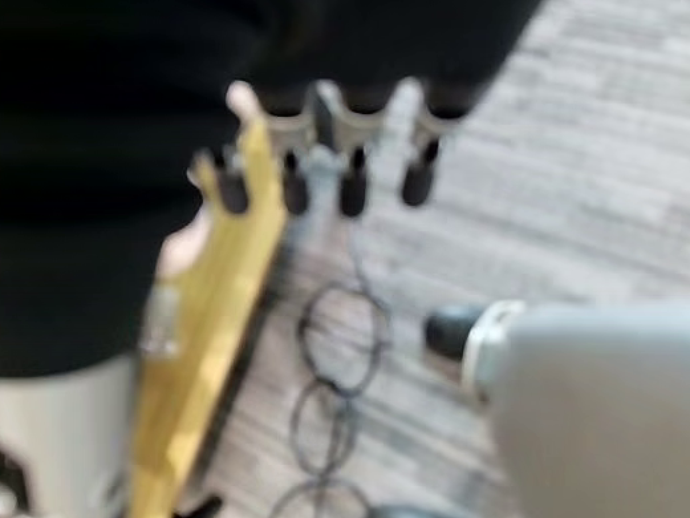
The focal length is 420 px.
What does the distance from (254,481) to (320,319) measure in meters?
0.248

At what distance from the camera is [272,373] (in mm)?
583

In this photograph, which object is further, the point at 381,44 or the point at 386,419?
the point at 386,419

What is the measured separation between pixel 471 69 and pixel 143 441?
1.879ft

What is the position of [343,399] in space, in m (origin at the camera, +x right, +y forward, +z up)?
(-0.003, 0.555, -0.188)

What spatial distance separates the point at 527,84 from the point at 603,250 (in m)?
0.222

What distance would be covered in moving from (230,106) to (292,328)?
53.4 cm

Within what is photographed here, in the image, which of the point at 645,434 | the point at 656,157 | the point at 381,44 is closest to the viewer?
the point at 381,44

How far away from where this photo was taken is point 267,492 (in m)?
0.569

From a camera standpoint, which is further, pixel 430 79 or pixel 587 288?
pixel 587 288

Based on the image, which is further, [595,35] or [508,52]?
[595,35]

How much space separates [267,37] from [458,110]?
66 mm

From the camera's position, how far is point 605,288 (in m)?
0.501

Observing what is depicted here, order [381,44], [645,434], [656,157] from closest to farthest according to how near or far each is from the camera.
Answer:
[381,44] → [645,434] → [656,157]

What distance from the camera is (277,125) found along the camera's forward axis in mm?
129

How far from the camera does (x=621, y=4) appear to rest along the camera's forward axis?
52.7 centimetres

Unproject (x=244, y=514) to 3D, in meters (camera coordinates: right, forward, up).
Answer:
(-0.141, 0.573, -0.360)

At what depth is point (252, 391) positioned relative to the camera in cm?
58.8

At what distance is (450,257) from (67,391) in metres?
0.502

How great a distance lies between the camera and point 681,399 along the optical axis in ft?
0.438

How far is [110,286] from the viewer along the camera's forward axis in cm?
6.8

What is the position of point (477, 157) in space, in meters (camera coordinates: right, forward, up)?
(0.167, 0.548, 0.128)

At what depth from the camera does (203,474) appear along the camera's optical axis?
593mm
